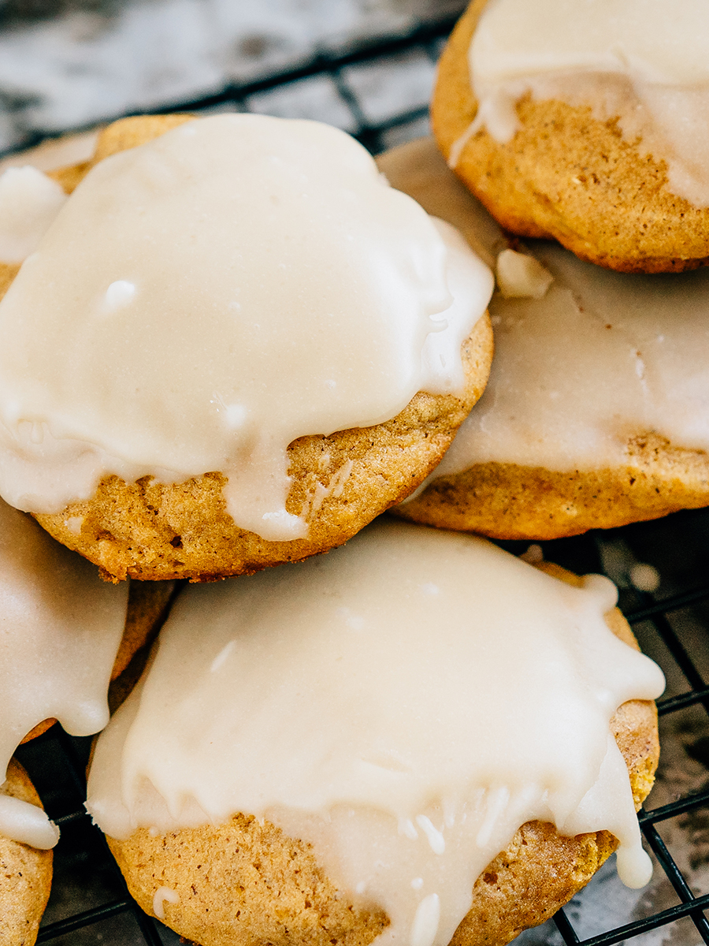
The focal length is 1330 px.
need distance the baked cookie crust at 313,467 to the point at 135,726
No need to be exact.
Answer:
Around 49 mm, point to point.
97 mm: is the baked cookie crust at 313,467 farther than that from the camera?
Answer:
Yes
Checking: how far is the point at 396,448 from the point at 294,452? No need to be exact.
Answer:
My estimate is 15 mm.
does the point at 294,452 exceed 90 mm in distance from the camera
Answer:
Yes
